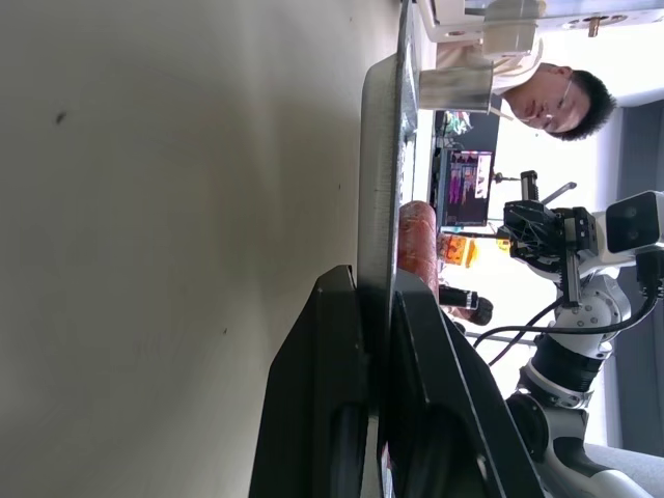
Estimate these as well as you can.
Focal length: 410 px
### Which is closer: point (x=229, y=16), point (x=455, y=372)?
Point (x=455, y=372).

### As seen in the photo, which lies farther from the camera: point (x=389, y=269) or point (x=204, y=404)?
Point (x=204, y=404).

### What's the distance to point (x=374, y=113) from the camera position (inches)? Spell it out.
Three inches.

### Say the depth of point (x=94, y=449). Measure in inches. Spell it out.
Three inches.

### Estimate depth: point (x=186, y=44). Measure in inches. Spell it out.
Three inches.

